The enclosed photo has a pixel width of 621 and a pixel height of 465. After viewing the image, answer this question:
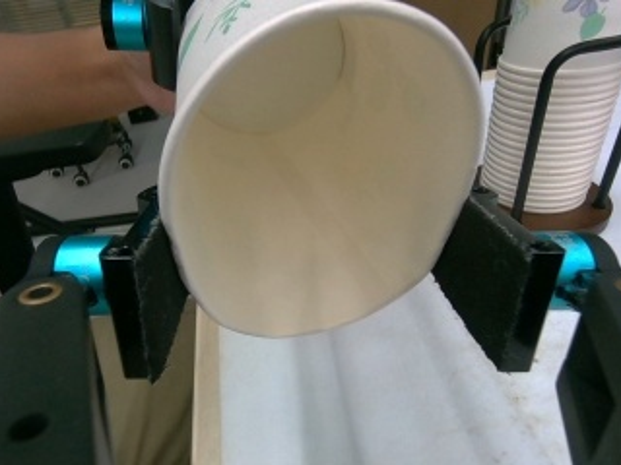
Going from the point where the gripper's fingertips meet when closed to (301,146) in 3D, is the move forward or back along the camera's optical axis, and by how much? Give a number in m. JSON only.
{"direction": "forward", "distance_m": 0.030}

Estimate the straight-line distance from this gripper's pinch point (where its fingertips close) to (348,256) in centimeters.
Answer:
1.1

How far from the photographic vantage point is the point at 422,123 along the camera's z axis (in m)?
0.096

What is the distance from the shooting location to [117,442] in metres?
0.323

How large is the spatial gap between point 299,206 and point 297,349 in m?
0.137

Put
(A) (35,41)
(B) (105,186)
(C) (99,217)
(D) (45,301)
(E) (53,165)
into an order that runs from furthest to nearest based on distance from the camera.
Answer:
(B) (105,186) → (C) (99,217) → (E) (53,165) → (A) (35,41) → (D) (45,301)

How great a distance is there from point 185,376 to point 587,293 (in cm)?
34.5

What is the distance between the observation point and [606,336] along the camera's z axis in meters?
0.066

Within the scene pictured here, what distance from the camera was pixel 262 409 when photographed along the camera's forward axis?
21.5 cm

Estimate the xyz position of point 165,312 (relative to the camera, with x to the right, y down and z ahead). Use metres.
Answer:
(-0.029, 0.016, 0.084)

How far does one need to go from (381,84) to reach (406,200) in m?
0.029

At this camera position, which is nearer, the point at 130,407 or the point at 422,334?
the point at 422,334

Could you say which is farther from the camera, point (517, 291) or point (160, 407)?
point (160, 407)

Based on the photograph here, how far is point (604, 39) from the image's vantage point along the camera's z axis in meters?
0.230

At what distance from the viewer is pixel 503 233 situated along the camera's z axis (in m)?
0.084

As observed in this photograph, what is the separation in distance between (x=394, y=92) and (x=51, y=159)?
392 millimetres

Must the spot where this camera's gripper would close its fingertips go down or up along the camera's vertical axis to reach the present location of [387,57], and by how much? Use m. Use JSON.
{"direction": "up", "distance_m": 0.046}

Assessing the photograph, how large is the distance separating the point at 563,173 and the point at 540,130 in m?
0.049

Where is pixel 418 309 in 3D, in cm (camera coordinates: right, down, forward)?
(6.5, 4.7, 26.2)

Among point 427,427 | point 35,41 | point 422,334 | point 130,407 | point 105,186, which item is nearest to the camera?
point 427,427

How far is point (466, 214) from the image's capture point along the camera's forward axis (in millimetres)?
96

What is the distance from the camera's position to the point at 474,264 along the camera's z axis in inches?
3.69

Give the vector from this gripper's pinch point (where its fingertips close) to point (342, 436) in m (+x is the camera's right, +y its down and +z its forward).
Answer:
(0.015, 0.091, 0.089)

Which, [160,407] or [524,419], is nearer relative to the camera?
[524,419]

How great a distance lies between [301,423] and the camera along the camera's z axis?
0.208 meters

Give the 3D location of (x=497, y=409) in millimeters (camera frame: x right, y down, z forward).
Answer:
(89, 85, 208)

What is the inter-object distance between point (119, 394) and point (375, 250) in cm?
31.5
